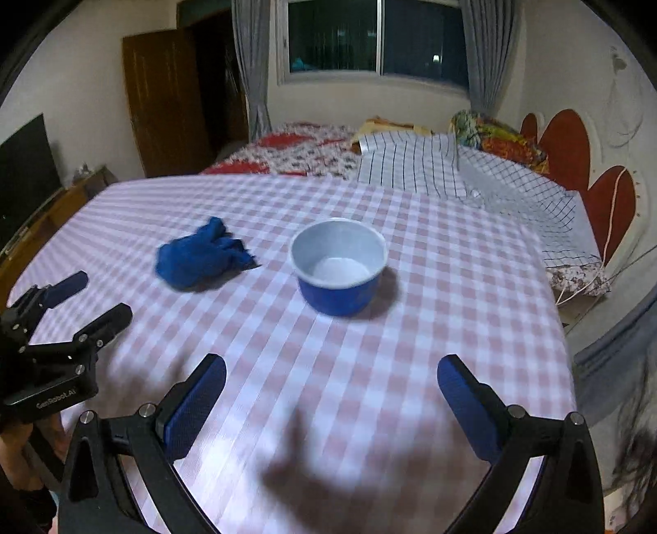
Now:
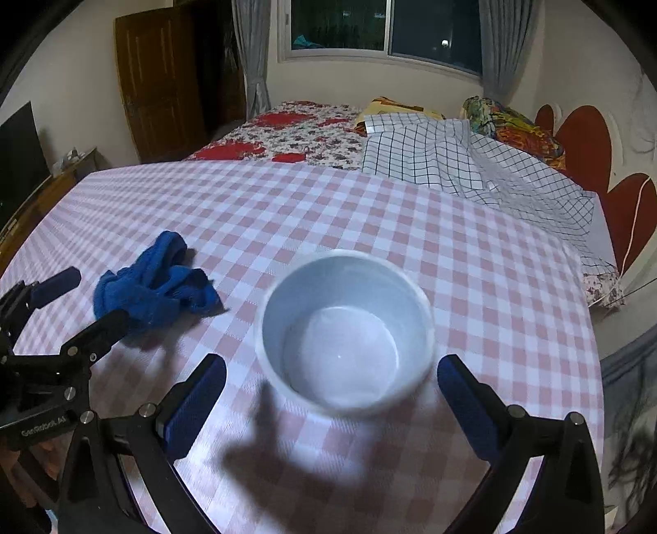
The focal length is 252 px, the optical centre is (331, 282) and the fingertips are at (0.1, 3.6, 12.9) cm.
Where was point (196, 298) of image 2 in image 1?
[239, 257]
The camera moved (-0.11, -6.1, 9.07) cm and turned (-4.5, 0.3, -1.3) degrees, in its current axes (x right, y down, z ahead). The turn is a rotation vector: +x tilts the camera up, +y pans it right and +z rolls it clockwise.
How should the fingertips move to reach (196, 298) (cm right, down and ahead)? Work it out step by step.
Same point in image 1: (239, 257)
Lens distortion: too large to triangulate
Depth ≈ 16.3 cm
Right of the camera ≈ -9.7 cm
Down from the camera ≈ 1.2 cm
From the fingertips = (right, down, depth) - fingertips = (-9.7, 1.2, 16.3) - (0.1, 3.6, 12.9) = (-9.8, -2.4, 3.4) cm
If I closed now, would that point be between the fingertips? no
